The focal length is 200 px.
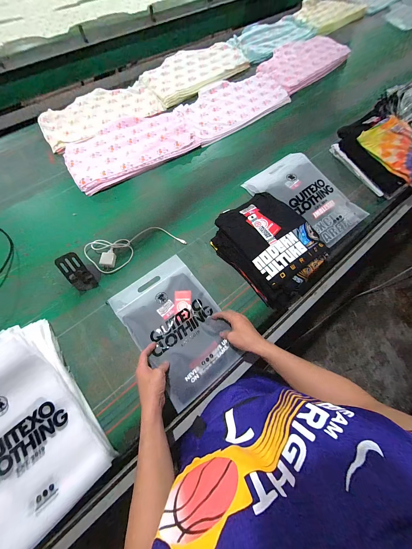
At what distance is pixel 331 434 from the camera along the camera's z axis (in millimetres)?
227

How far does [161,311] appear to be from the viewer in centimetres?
57.9

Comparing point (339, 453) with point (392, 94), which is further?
point (392, 94)

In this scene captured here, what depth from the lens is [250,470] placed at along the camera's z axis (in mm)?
244

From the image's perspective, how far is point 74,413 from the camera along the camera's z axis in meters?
0.47

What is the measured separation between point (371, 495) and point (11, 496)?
651 mm

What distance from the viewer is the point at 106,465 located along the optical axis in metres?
0.44

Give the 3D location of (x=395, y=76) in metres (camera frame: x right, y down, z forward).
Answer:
(0.994, -1.038, 1.071)

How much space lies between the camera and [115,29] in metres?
1.25

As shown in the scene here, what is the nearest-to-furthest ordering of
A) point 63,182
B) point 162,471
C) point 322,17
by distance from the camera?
point 162,471, point 63,182, point 322,17

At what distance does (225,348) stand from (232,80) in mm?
1207

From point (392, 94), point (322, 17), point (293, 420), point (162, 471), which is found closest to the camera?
point (293, 420)

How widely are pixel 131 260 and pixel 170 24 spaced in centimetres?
183.6

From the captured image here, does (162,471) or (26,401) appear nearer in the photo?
(162,471)

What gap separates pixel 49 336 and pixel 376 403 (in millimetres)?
723

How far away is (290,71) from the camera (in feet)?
3.28

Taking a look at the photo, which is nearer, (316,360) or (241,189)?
(241,189)

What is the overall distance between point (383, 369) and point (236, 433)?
1.64 meters

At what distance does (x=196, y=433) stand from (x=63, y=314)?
18.63 inches

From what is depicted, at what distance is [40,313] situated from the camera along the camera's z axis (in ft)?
1.93

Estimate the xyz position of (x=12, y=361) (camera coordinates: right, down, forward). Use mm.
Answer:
(-433, 194, 457)

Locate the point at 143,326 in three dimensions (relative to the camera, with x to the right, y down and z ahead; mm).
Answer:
(-171, 142, 559)

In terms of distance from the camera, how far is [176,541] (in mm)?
201
